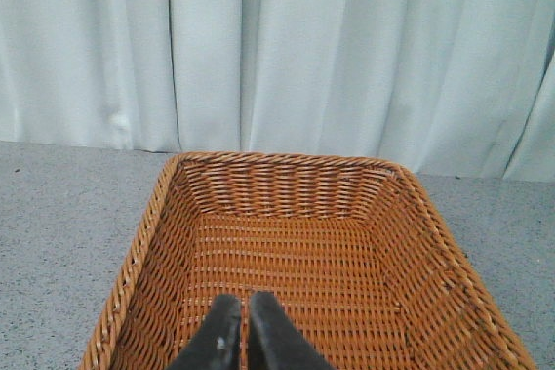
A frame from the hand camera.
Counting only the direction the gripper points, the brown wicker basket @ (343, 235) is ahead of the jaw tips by 0.333 m.
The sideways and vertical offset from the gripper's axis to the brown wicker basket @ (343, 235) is 0.103 m right and 0.112 m down.
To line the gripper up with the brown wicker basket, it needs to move 0.103 m right.
